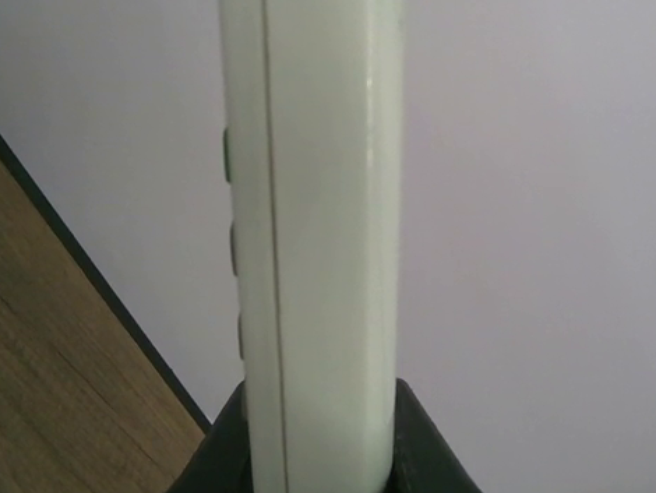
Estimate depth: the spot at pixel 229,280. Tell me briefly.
I'd say 48.7 cm.

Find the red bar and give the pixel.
I can't spot any red bar.

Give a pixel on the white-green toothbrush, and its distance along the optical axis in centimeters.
I'd need a view that shows the white-green toothbrush, and this one doesn't.

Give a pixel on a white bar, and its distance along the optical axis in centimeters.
314,159, 4.6 cm

